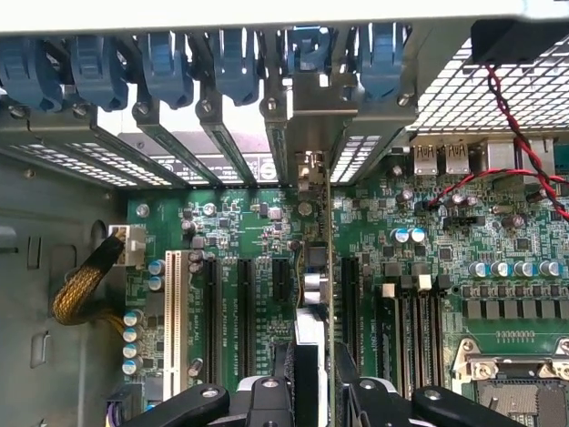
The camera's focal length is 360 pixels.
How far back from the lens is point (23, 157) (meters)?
The camera is 0.139m from point (23, 157).
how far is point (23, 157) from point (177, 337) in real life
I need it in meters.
Estimated: 0.120m.
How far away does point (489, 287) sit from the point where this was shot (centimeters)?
Maybe 21.0cm.
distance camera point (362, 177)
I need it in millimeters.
201mm from the camera.
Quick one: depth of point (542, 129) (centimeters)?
Estimated at 18.2cm.
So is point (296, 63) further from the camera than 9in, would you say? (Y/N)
N.
